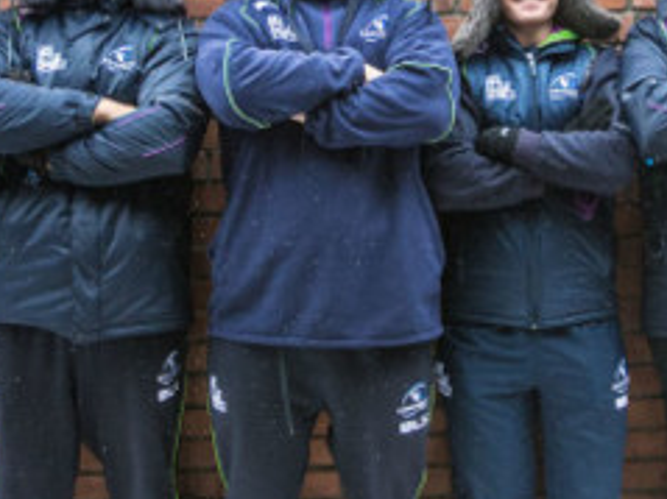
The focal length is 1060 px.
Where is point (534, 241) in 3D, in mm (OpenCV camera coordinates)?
(586, -23, 3055)

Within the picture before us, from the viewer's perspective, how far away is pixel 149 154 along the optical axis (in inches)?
114

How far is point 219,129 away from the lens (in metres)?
3.39

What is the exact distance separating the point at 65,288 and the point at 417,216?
1003mm

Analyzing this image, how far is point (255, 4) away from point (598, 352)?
1419mm

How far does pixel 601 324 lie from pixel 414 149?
77cm

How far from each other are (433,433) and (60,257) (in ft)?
4.40

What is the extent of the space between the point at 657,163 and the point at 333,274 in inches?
38.6

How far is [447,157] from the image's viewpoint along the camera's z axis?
2973 mm

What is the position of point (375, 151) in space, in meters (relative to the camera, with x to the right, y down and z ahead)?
(0.12, -0.27, 2.94)

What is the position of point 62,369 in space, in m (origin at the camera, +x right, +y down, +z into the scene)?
(-0.78, 0.35, 3.08)

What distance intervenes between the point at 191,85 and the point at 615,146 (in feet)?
3.95

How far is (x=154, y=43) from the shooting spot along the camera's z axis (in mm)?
3117

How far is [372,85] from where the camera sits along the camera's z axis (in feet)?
9.11

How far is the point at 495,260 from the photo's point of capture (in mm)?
3085

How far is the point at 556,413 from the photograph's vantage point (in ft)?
10.1

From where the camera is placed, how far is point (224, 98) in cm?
283

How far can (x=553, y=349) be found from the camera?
305cm
